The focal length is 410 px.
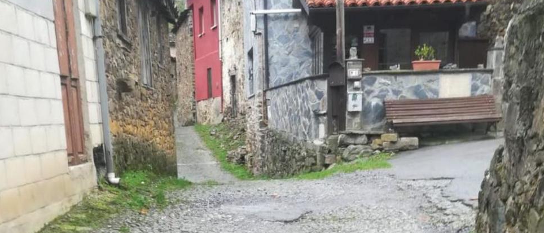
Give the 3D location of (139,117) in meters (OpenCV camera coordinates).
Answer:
(-2.39, 0.02, 7.46)

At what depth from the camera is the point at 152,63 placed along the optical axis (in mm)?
9142

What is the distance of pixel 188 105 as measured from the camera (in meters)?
25.4

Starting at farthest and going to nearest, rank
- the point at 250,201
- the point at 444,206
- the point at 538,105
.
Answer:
the point at 250,201 > the point at 444,206 > the point at 538,105

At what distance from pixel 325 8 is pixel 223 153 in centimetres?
804

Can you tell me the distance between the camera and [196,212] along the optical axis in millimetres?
4830

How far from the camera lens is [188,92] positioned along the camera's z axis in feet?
83.3

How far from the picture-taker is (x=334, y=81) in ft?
26.8

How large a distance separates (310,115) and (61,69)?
552 cm

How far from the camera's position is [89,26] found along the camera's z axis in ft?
16.1

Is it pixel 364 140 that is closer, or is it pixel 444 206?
pixel 444 206

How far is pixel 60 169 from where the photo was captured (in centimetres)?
395

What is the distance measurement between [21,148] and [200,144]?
562 inches

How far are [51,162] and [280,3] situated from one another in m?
8.95

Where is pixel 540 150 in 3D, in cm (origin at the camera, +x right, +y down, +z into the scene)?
(135, 17, 210)

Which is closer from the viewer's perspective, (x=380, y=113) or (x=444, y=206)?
(x=444, y=206)

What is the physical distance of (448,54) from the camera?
11.3 m

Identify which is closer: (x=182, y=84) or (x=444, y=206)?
(x=444, y=206)

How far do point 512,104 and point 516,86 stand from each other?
0.13m

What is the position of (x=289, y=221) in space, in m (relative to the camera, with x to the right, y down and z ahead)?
(0.18, 1.12, 4.42)

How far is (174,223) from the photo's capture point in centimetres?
434

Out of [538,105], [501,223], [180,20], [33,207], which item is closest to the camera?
[538,105]

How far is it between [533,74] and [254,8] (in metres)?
10.7
